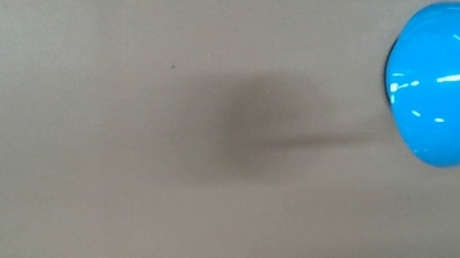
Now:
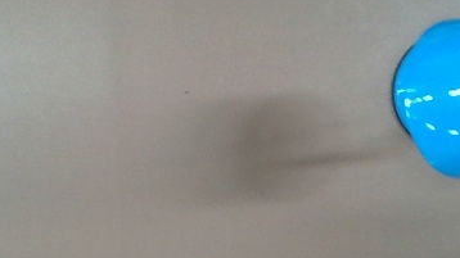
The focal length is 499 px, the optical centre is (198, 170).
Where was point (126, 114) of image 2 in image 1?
[111, 88]
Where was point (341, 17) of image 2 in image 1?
out of view
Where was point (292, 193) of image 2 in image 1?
[277, 174]
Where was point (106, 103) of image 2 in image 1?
[90, 75]
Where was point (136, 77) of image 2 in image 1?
[122, 50]
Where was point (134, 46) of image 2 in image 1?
[121, 17]
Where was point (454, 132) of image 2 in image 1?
[439, 120]
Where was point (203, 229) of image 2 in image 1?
[186, 207]
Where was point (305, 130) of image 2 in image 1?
[293, 110]
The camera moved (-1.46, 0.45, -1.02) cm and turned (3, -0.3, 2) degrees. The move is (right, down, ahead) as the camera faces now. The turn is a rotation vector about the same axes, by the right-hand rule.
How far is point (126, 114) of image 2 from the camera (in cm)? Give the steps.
Match in image 1: (111, 88)
Lens distortion: small
Corrected for the turn = (111, 88) rotated by (-3, 0.3, -2) degrees = (112, 118)
Parallax in x = 112 − 126 = -14 px
Pixels from centre = 112 − 198 = -86 px
Depth = (focal length × move right − pixels from centre × move ahead) / parallax = (499 × (-1.46) − (-86) × (-1.02)) / (-14) = (-728.54 − 87.72) / (-14) = -816.26 / (-14) = 58.3 cm
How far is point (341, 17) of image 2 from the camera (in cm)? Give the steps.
Match in image 1: out of view, so can't triangulate
Depth ≈ 56.7 cm
